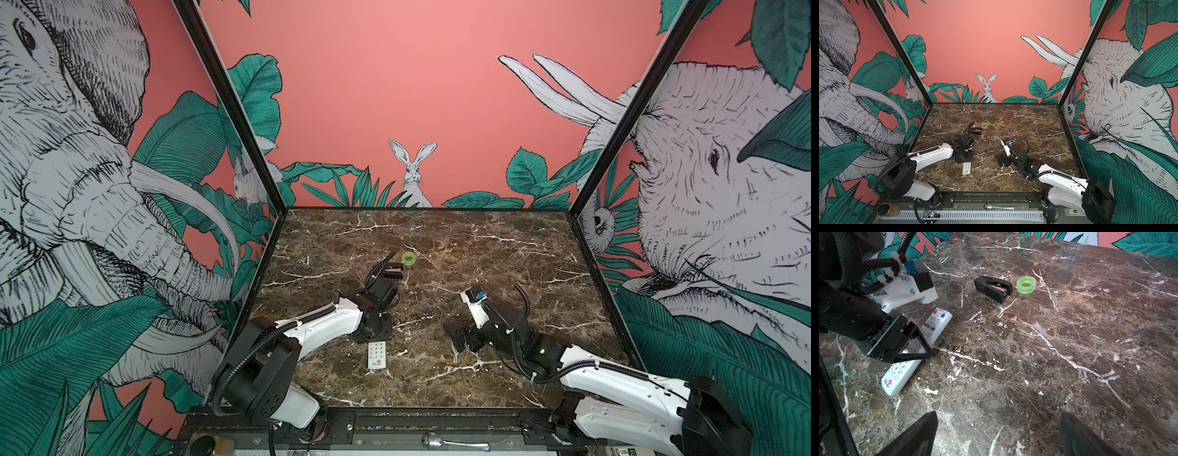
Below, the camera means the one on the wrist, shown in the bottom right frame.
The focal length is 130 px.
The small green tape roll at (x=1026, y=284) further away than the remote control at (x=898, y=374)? Yes.
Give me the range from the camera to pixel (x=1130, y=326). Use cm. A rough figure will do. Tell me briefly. About 24 centimeters from the camera.
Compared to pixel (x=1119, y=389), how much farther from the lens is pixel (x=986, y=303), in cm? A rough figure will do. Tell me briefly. 14 centimeters.
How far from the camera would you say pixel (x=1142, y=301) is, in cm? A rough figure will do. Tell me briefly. About 27 centimeters.
